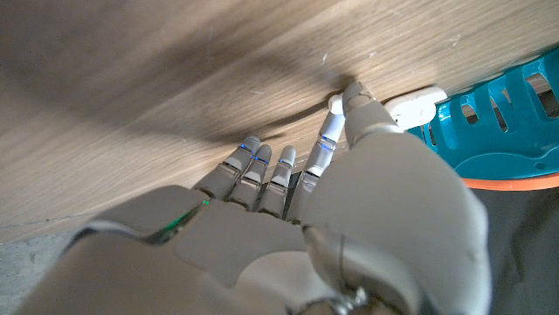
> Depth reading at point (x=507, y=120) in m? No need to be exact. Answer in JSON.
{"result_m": 0.21}
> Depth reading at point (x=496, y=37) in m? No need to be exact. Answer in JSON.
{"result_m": 0.13}
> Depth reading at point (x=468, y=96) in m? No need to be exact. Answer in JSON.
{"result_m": 0.24}
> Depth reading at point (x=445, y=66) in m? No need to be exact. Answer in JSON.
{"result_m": 0.15}
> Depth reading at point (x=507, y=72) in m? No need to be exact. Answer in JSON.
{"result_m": 0.20}
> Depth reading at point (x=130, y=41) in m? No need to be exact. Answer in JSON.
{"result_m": 0.07}
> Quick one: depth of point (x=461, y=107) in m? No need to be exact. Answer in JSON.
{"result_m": 0.25}
